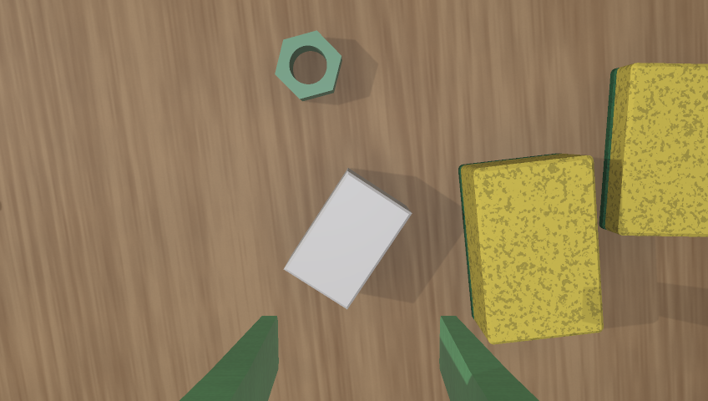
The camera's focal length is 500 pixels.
To line the gripper up with the block near 347,238, it should move 6 millimeters to the left and 9 millimeters up.
Judging by the wrist camera, the tool tip reaches alignment with the nut by moving up.
Aligning the claw with the sponge near 532,246 in the gripper's frame takes 89 millimeters to the right and 6 millimeters up.
To center the sponge near 656,151 on the tool axis, the gripper moves 158 millimeters to the right and 54 millimeters up.
The planar move that aligns the end effector with the point at 274,91 is 48 millimeters to the left and 88 millimeters up.
Relative to my fingers, the nut is on my left.
Measured from the camera, the block near 347,238 is 262 millimeters away.
From the hand's current position, the point at 321,300 is to the left.
